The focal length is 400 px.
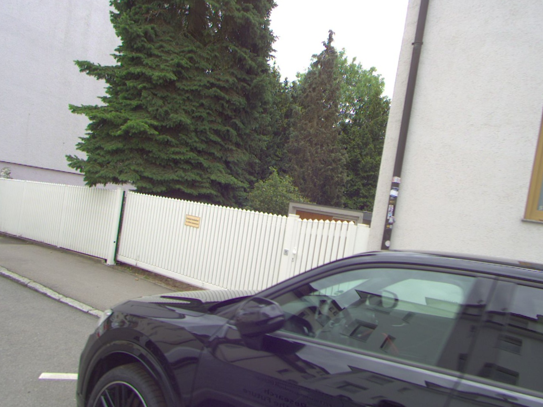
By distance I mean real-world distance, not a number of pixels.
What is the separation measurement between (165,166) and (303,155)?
34.8 feet

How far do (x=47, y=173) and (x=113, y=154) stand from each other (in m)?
7.54

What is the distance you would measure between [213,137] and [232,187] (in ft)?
4.09

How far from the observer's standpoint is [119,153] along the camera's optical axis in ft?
30.0

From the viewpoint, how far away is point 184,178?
9210 millimetres

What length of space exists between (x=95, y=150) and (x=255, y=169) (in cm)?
1337

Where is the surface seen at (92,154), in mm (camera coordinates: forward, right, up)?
(9309, -4113, 1077)

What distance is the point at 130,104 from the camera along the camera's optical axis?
30.0 ft

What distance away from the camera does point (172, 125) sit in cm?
912

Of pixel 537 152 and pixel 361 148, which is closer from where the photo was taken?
pixel 537 152

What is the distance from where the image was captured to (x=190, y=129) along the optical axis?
30.8ft

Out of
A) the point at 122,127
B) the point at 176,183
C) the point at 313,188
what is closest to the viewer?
the point at 122,127

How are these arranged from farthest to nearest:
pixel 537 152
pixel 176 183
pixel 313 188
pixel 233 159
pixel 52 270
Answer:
pixel 313 188, pixel 233 159, pixel 176 183, pixel 52 270, pixel 537 152

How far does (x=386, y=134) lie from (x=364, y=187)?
77.2ft

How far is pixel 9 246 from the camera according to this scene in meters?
9.82

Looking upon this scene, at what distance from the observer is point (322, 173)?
2025cm

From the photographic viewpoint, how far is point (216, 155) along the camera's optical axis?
9.86 meters

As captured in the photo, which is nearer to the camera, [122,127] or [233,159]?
[122,127]

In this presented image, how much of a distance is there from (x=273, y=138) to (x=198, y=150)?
1555cm

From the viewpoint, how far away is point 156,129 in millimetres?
9342

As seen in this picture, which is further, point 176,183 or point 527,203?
point 176,183

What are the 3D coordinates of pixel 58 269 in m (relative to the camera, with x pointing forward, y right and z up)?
(7.79, -4.14, -1.25)

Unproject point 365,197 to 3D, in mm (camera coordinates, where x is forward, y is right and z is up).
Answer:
(27716, 6652, 379)
